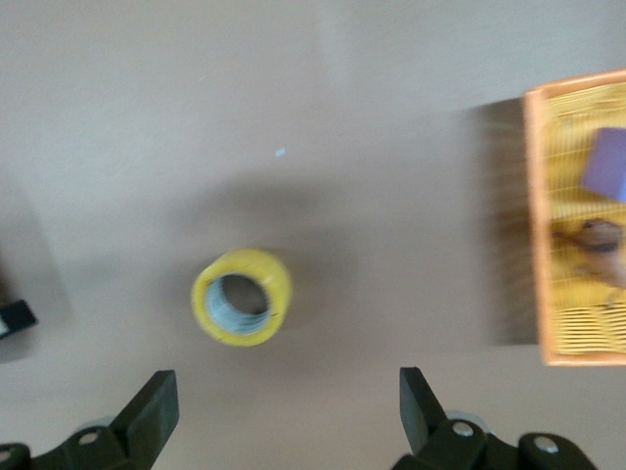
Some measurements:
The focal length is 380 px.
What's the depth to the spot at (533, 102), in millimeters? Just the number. 325
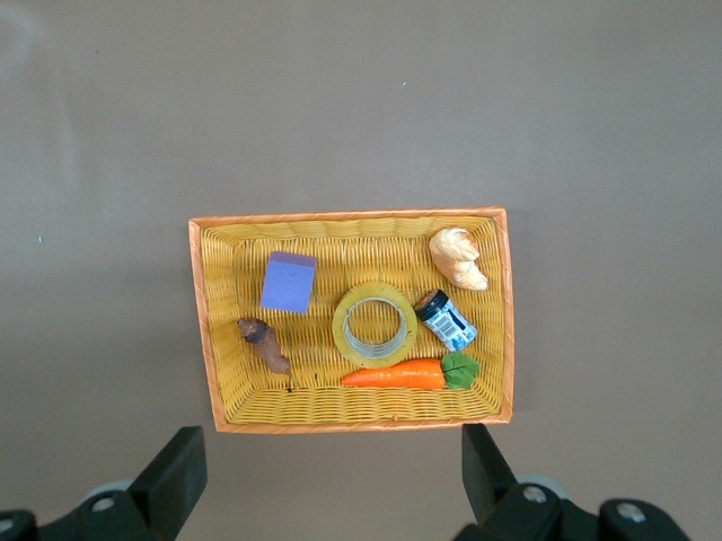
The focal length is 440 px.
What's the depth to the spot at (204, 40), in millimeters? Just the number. 576
